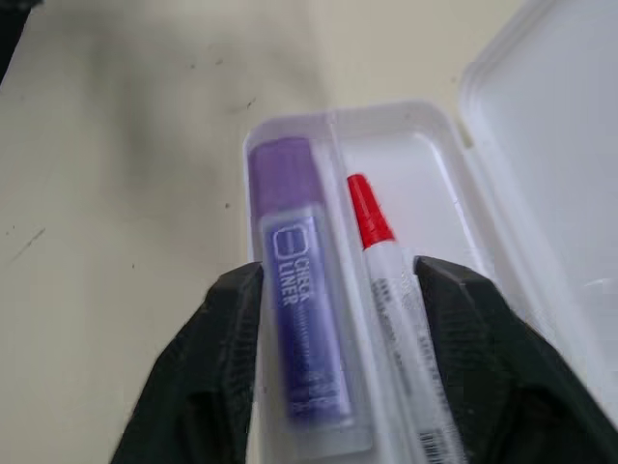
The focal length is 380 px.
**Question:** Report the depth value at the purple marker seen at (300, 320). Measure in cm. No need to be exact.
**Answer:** 12

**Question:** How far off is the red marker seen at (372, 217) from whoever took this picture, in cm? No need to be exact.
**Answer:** 15

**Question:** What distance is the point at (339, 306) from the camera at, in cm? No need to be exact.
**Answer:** 13

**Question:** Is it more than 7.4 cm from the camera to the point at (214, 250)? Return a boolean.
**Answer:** true

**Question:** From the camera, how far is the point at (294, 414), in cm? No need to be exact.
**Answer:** 11

